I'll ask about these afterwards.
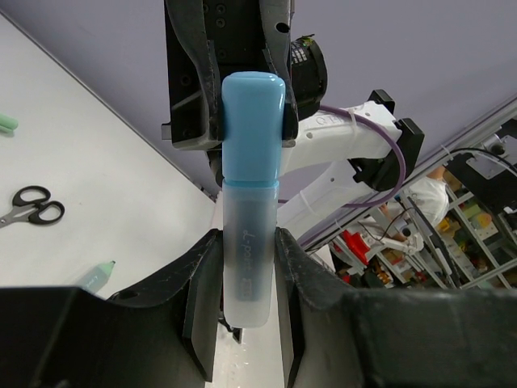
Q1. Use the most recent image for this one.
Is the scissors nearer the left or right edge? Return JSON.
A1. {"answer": "left"}

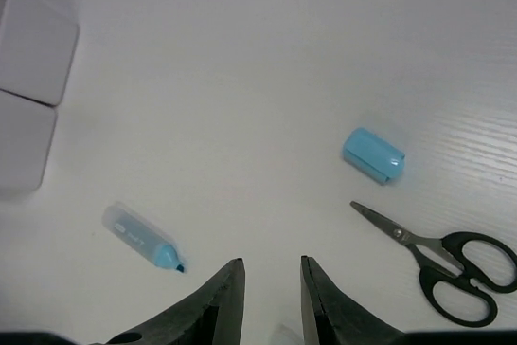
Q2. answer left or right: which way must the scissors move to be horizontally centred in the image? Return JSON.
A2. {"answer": "left"}

